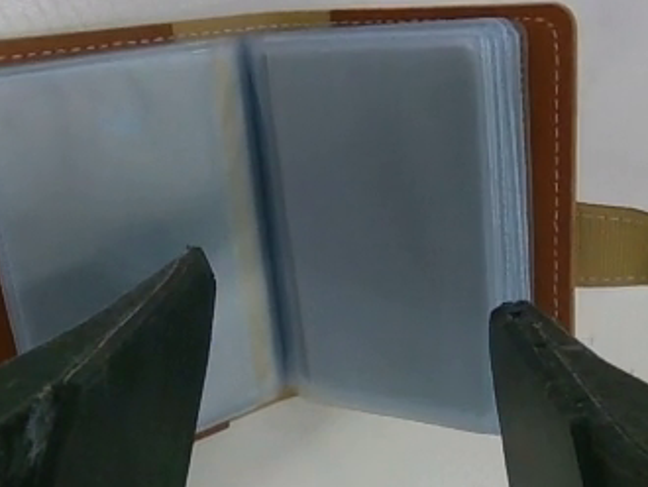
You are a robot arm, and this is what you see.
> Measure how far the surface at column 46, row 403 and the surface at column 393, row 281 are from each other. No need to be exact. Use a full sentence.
The surface at column 393, row 281 lies at a distance from the surface at column 46, row 403 of about 0.09 metres.
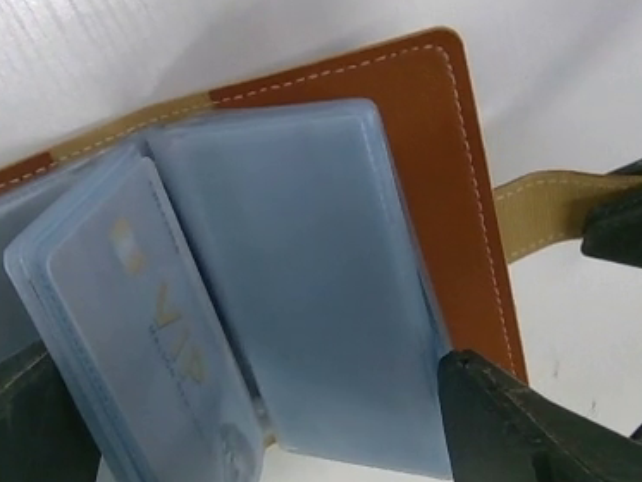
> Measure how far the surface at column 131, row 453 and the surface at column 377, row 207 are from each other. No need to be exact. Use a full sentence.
The surface at column 377, row 207 lies at a distance from the surface at column 131, row 453 of about 0.07 metres.
